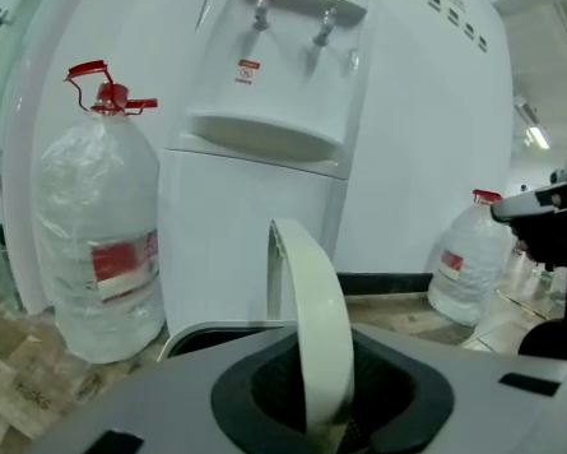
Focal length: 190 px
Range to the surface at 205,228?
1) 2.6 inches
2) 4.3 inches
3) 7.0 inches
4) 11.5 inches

4)

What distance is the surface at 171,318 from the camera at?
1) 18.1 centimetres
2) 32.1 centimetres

2)

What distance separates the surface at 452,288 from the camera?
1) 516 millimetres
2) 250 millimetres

1)

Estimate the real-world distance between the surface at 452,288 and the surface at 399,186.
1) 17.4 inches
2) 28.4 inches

1)

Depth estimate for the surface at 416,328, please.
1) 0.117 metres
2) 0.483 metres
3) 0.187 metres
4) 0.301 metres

2)

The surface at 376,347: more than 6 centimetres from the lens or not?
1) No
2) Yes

2)

